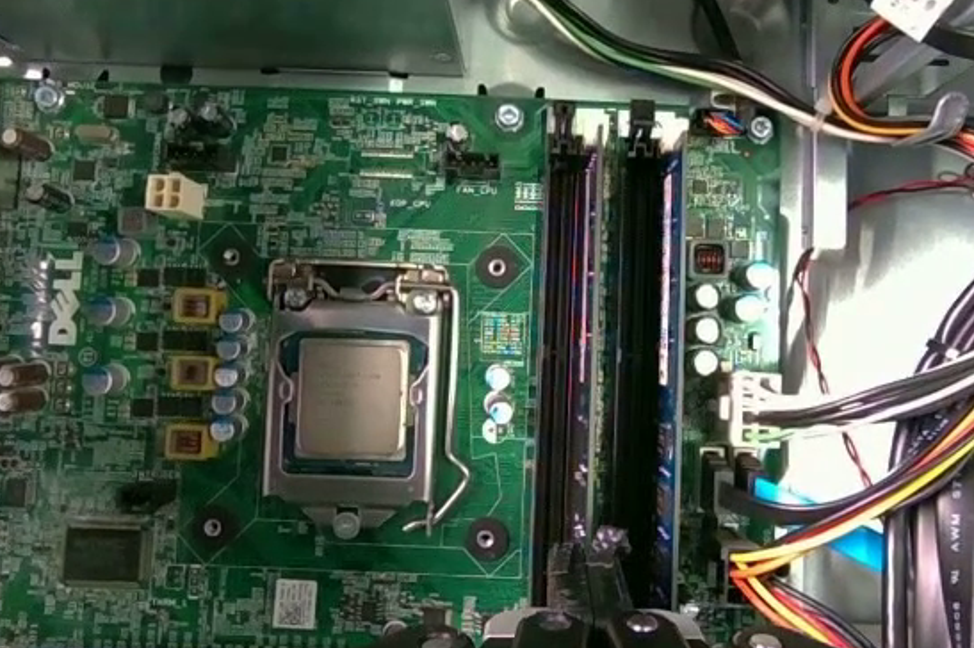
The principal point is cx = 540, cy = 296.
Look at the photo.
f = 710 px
Query: If the camera's axes are x right, y down, z forward, what are the coordinates of the processor socket relative to the camera, in centimetres?
Result: [-5.1, 2.8, 19.1]
